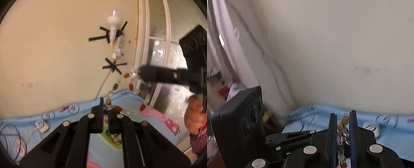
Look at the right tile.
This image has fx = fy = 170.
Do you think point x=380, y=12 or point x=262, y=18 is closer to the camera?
point x=380, y=12
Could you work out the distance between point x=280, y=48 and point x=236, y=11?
327 millimetres
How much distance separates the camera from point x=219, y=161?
778 millimetres
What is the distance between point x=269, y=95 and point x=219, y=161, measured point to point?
502 millimetres
